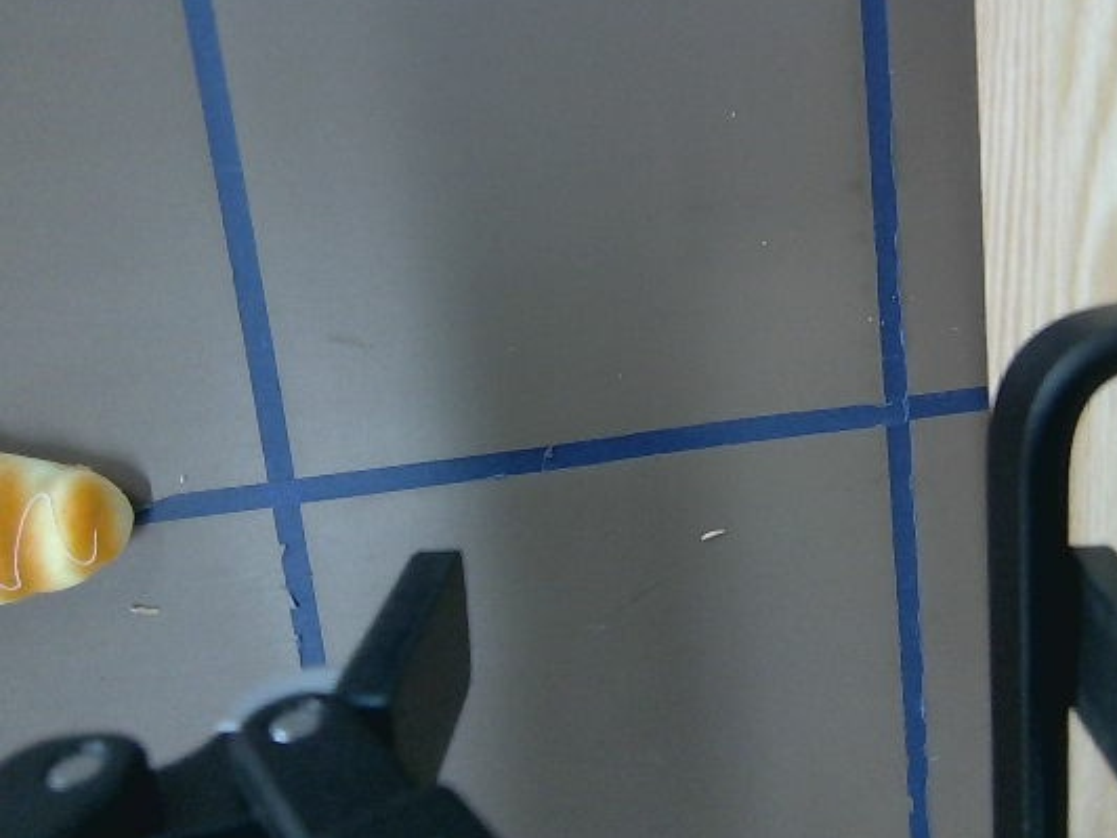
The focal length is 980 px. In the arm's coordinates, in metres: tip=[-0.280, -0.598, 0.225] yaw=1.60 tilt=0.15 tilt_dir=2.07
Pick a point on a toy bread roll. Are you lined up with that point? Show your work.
Toy bread roll: pixel (68, 519)
Going straight down, the gripper lands at: (655, 363)
Error right in the image ≈ -0.204 m
Error up in the image ≈ -0.042 m
Image right, in the arm's axes = (cos(yaw), sin(yaw)) = (cos(1.60), sin(1.60)) = (-0.029, 1.000)
Image up, in the arm's axes = (-sin(yaw), cos(yaw)) = (-1.000, -0.029)
Move = error right × image right + error up × image up = -0.204 × (-0.029, 1.000) + (-0.042) × (-1.000, -0.029) = (0.048, -0.203) m
Goal = tip + move = (-0.280, -0.598) + (0.048, -0.203) = (-0.232, -0.801) m
Length of the move = √(0.048² + (-0.203)²) = 0.209 m
Lined up (within 0.02 m)? 0.209 ≥ 0.02, so no
